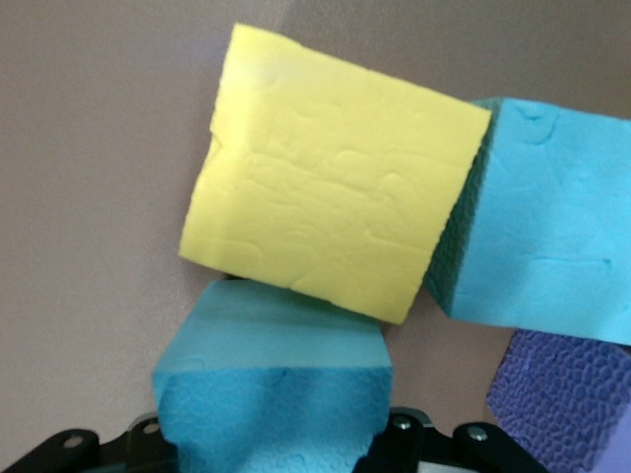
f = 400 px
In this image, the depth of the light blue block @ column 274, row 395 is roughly 9.8 centimetres.
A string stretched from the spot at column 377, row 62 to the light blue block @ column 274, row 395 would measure 11.9 centimetres.
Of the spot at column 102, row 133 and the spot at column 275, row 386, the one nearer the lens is the spot at column 275, row 386.
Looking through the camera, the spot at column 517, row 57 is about 14.7 centimetres away.
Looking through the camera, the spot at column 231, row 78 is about 8.9 centimetres away.
